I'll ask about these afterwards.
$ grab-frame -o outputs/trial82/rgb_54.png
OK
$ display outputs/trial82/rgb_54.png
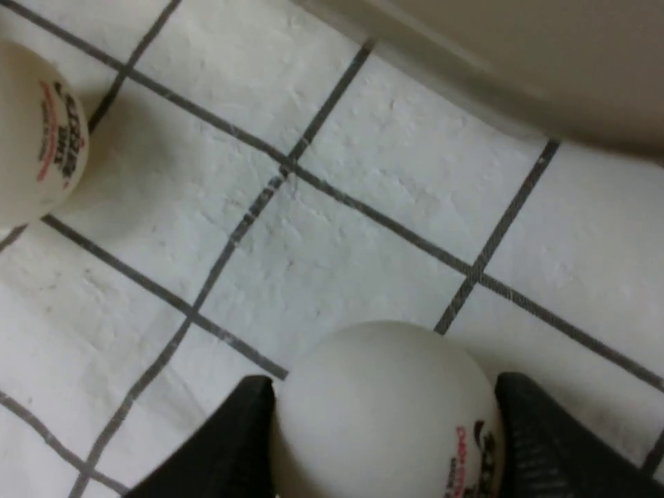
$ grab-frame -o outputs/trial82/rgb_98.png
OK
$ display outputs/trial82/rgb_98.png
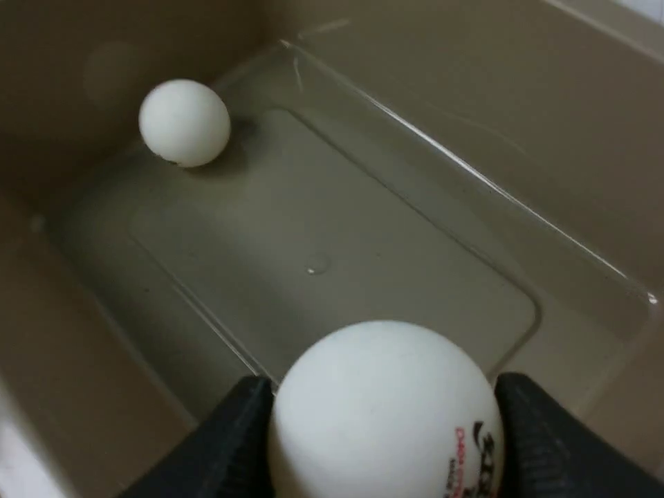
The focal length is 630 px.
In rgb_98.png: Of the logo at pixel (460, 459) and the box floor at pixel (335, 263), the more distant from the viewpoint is the box floor.
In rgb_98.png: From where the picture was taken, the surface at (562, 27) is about 21.8 cm away.
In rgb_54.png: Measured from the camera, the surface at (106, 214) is 14.7 cm away.
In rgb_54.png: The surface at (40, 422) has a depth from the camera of 13.9 cm.
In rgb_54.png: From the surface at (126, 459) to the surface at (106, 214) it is 5.4 cm.
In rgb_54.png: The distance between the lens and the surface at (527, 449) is 9.3 cm.
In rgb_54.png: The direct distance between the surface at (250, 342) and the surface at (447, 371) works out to 5.2 cm.
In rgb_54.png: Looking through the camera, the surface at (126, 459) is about 13.4 cm away.
